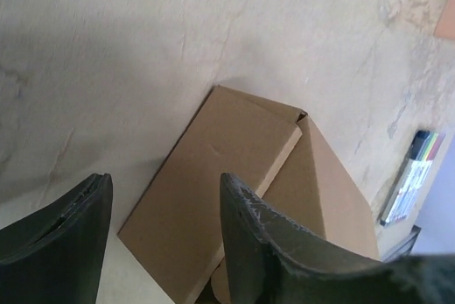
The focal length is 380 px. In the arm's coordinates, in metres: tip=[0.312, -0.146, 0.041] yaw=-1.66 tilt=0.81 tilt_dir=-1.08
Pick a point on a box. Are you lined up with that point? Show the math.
Box: at (251, 137)
Where the gripper would land if lowered vertically: (121, 151)
Error right in the picture ≈ 0.045 m
Error up in the picture ≈ 0.007 m
Picture right, in the arm's axes = (cos(yaw), sin(yaw)) = (cos(-1.66), sin(-1.66)) = (-0.089, -0.996)
Picture up, in the arm's axes = (-sin(yaw), cos(yaw)) = (0.996, -0.089)
Move = error right × picture right + error up × picture up = 0.045 × (-0.089, -0.996) + 0.007 × (0.996, -0.089) = (0.003, -0.045) m
Goal = tip + move = (0.312, -0.146) + (0.003, -0.045) = (0.315, -0.191) m
Distance to move = √(0.003² + (-0.045)²) = 0.045 m
Lined up (within 0.02 m)? 0.045 ≥ 0.02, so no
